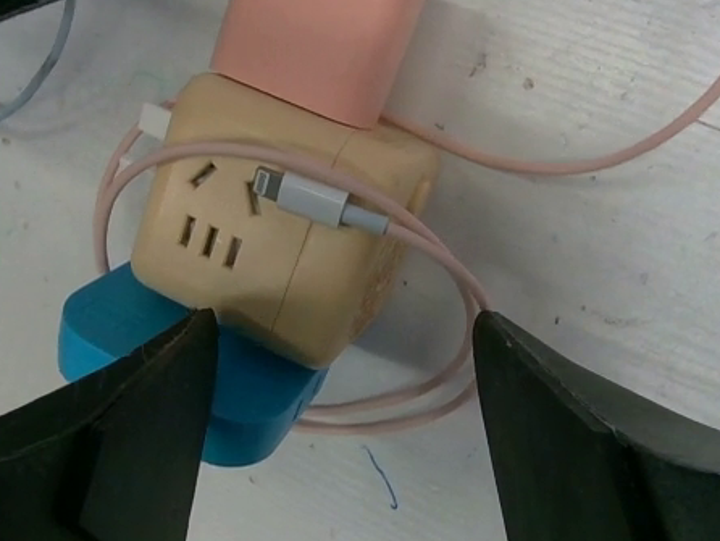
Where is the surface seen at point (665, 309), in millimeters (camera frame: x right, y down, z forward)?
(86, 11, 179)

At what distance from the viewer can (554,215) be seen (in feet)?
0.596

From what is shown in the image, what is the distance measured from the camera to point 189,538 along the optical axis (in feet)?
0.791

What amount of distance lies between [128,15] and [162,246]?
99 millimetres

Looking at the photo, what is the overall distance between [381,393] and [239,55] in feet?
0.378

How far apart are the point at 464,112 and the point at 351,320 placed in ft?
0.237

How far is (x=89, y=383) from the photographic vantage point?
0.324 feet

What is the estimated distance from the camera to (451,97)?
0.183 meters

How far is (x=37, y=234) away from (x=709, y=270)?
0.223 m

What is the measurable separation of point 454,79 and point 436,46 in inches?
0.43

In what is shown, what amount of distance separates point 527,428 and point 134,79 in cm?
17.1

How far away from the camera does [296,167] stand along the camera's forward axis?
0.135 meters

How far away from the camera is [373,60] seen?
136 millimetres

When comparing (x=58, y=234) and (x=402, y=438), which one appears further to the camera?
(x=58, y=234)

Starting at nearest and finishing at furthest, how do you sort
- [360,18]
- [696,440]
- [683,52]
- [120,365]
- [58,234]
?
[696,440] < [120,365] < [360,18] < [683,52] < [58,234]

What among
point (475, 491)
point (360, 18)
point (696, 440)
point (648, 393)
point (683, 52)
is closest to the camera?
point (696, 440)

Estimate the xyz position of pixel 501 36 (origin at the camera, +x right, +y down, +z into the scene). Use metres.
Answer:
(0.039, -0.065, 0.175)

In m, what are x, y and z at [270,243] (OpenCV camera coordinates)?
(-0.020, -0.006, 0.145)

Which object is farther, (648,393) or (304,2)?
(648,393)

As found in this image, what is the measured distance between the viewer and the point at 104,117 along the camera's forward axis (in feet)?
0.705

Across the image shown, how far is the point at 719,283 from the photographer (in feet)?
0.569

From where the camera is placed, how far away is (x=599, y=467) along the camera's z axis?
0.253 ft

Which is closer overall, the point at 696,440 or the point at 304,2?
the point at 696,440
